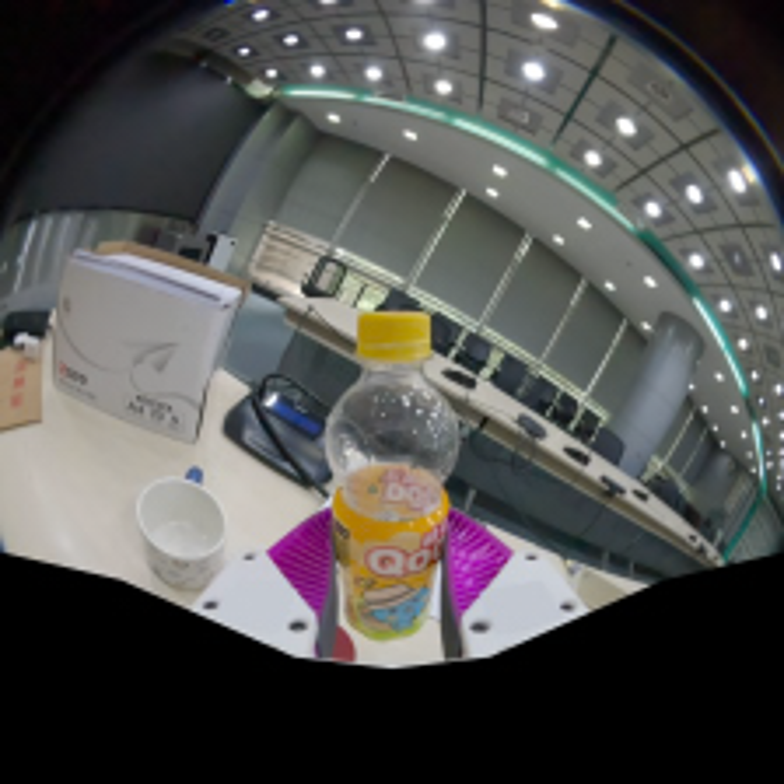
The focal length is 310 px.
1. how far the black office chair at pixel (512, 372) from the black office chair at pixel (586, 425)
Approximately 2408 millimeters.
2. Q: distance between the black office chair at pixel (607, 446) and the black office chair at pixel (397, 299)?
Approximately 3564 millimeters.
